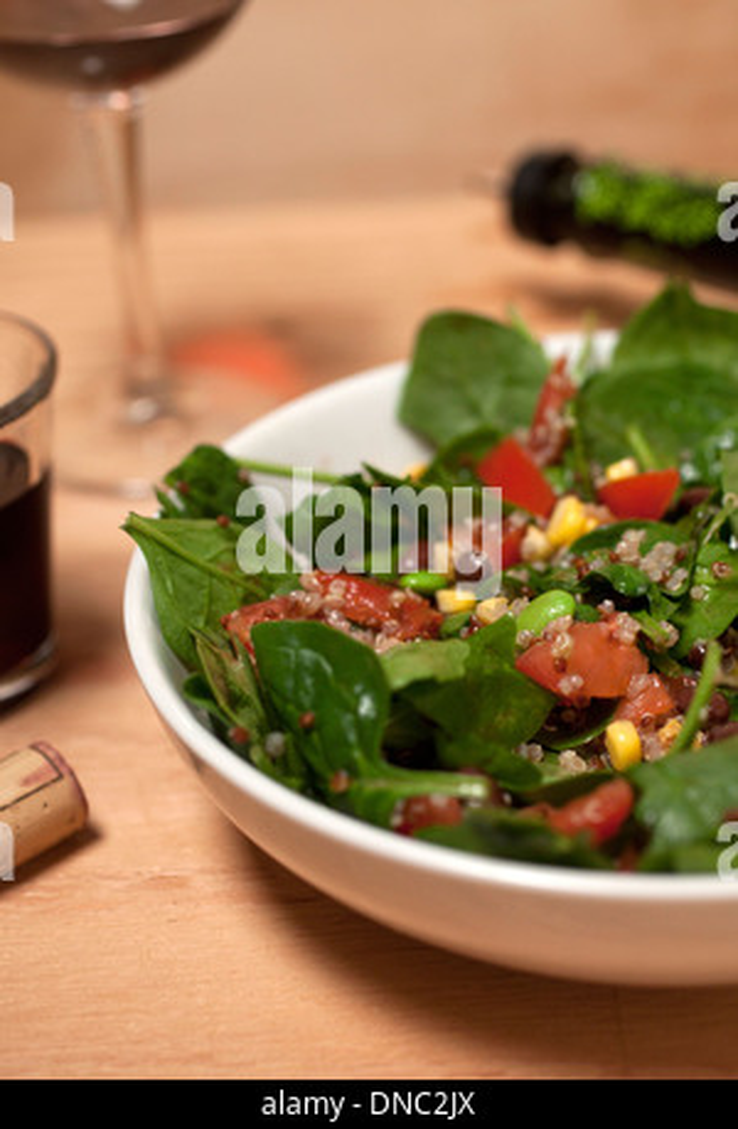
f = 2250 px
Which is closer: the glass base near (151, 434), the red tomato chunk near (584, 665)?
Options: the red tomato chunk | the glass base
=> the red tomato chunk
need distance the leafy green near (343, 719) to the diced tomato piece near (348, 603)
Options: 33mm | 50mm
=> 50mm
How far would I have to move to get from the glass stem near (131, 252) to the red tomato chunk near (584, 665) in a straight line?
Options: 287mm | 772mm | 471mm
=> 287mm
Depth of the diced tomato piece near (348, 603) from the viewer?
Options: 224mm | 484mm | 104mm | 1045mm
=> 484mm
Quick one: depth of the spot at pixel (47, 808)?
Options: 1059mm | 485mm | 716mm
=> 485mm
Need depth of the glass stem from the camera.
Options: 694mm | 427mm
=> 694mm
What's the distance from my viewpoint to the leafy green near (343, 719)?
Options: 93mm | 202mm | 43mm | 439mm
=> 439mm
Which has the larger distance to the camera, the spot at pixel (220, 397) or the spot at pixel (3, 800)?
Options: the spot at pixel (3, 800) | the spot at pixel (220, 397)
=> the spot at pixel (220, 397)
